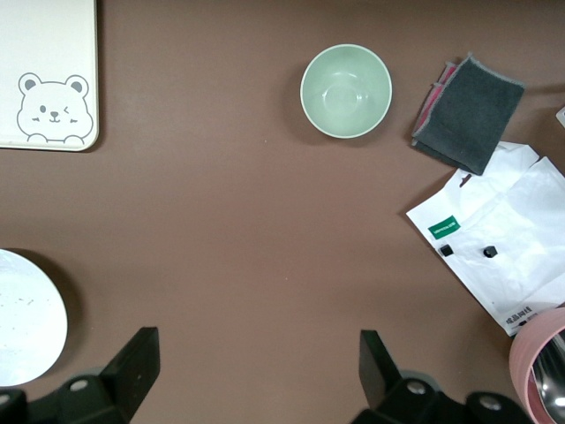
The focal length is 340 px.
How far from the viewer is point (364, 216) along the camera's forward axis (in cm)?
52.5

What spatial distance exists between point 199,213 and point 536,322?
1.720ft

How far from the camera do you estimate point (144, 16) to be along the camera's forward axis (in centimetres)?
49.4

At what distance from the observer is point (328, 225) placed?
528 mm

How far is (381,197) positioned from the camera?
1.707 feet

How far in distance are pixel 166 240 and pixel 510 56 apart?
0.582 meters

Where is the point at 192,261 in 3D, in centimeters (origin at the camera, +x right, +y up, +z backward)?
(-14.5, -7.5, -54.0)

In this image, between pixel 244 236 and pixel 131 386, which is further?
pixel 244 236

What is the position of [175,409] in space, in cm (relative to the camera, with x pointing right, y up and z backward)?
(-18.6, -33.2, -57.4)

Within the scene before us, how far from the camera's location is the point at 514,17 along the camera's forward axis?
1.586ft

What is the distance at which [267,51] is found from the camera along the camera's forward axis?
0.497 m

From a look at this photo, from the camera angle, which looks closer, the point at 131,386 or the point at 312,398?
the point at 131,386

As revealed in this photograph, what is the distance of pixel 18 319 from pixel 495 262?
0.764m

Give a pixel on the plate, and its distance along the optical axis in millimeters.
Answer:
(27, 316), 548 millimeters

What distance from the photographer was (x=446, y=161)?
19.85 inches

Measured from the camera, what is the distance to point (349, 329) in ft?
1.800

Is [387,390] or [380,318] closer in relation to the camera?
[387,390]

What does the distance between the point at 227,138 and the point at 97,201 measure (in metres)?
0.228
